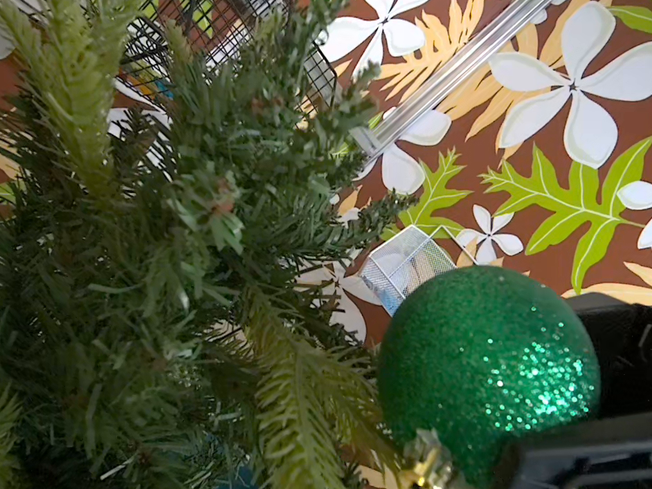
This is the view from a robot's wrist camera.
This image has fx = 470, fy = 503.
would the green bauble be more than 80 mm across
Answer yes or no. -> No
Give the depth of the green bauble relative to the camera. (in mm) -> Around 106 mm
Depth to the tree, please. (in mm) -> Around 145 mm
